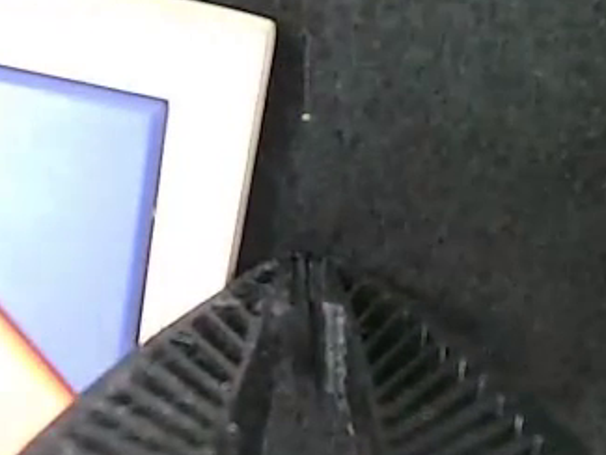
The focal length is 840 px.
For this image, determine the depth of pixel (x=273, y=43).
0.103 m
How distant is pixel (x=273, y=43) from pixel (x=168, y=452)?
0.049 m
From the camera's point of view, is pixel (x=168, y=452) more than 0.14 m away?
nope
